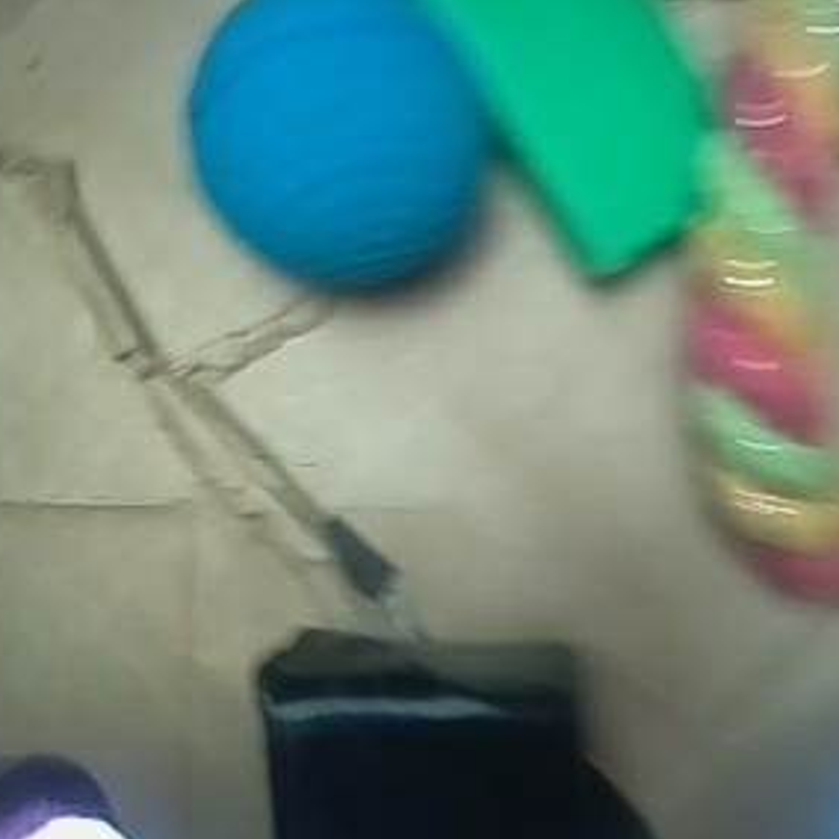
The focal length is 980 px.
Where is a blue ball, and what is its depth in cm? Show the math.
Position in the image: (338, 131)
Opposite edges: (245, 1), (430, 268)
Size in the image = sqrt((430 - 245)**2 + (268 - 1)**2) = 325 px
Physical size ~ 4.3 cm
Distance = focal length * physical size / size in the image = 980 * 4.3 / 325 = 13.0 cm
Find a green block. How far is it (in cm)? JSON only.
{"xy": [545, 39], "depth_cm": 14.0}
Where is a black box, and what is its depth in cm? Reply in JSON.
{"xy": [426, 837], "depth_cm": 13.7}
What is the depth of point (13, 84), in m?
0.154
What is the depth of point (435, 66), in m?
0.131
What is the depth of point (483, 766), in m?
0.135
